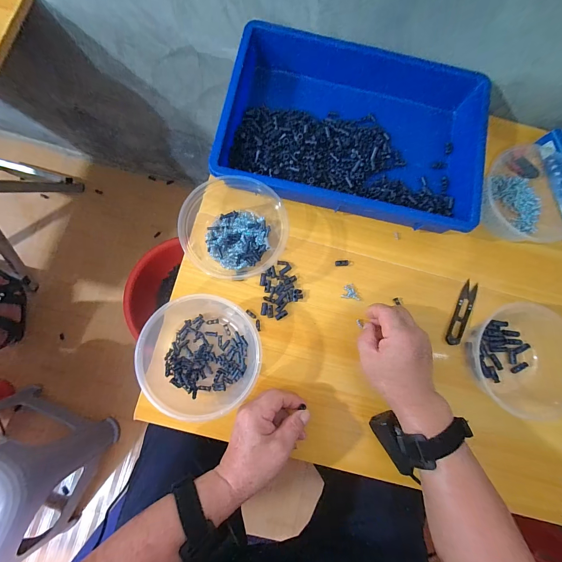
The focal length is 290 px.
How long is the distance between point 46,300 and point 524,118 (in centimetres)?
121.2

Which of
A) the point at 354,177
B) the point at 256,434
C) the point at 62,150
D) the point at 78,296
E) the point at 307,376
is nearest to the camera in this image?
the point at 256,434

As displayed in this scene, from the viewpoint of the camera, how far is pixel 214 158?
1.261 ft

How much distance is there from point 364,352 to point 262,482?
18.6cm

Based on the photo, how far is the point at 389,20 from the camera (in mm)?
409

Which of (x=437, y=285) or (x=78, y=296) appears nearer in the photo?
(x=437, y=285)

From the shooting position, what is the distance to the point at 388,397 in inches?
13.19

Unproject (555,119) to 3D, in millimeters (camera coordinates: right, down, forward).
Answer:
(433, -252, 477)

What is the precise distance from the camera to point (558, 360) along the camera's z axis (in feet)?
1.298

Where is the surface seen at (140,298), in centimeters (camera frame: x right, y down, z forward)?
(-39.4, 5.2, 79.2)

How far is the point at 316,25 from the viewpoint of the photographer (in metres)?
0.434

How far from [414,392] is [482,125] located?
0.383 m

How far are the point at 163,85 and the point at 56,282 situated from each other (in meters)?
0.667

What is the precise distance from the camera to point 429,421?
0.309 metres

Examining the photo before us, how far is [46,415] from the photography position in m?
0.807

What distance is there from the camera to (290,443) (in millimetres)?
316

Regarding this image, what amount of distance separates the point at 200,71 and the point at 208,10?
0.114m

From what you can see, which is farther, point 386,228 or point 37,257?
point 37,257

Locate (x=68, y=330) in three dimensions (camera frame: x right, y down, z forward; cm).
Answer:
(-65.6, 15.6, 86.6)

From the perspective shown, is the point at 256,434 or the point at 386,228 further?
the point at 386,228

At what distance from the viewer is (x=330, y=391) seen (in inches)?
15.45

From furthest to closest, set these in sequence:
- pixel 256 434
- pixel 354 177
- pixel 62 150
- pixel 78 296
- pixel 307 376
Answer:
pixel 62 150 → pixel 78 296 → pixel 354 177 → pixel 307 376 → pixel 256 434

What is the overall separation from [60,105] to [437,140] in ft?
3.024
